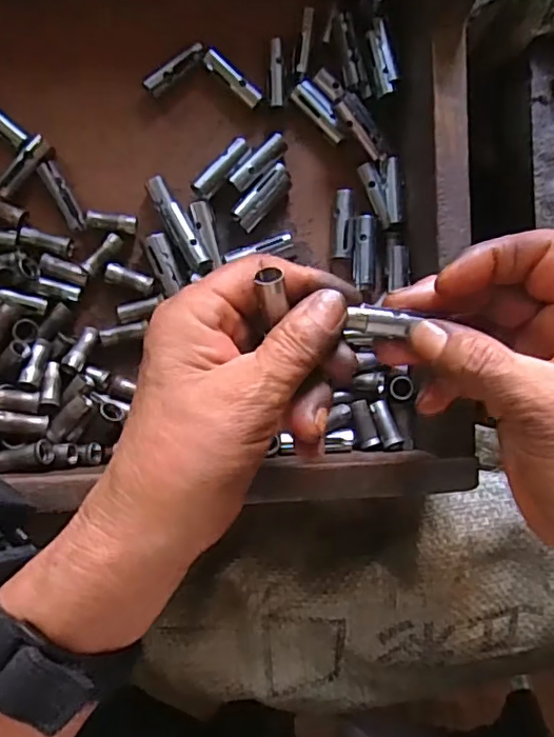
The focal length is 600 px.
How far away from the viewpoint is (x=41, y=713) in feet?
0.666

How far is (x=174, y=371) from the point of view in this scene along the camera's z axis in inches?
8.41

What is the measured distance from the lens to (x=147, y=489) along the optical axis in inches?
8.02

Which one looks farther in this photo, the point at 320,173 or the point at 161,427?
the point at 320,173

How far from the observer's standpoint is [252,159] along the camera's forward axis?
0.317 metres

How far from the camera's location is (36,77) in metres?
0.318

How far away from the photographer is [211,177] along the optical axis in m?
0.311

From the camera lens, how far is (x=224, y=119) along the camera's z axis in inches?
12.92

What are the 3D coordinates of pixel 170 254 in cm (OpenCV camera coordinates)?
(-5.5, -5.9, 31.3)

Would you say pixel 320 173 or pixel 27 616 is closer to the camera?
pixel 27 616

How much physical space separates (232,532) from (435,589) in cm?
11.2

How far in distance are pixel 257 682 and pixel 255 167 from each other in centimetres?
27.4

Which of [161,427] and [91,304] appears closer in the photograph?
[161,427]

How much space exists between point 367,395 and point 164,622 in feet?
0.517

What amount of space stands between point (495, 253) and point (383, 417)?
113 millimetres

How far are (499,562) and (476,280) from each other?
17.3cm

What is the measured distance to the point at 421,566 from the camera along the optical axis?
1.071 feet

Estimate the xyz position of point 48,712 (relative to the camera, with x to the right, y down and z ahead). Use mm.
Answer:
(-76, 114, 204)

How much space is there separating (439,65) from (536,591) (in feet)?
0.899

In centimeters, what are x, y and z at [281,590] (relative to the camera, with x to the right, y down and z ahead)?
(0.3, 11.9, 32.6)

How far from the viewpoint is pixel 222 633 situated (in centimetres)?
32.1
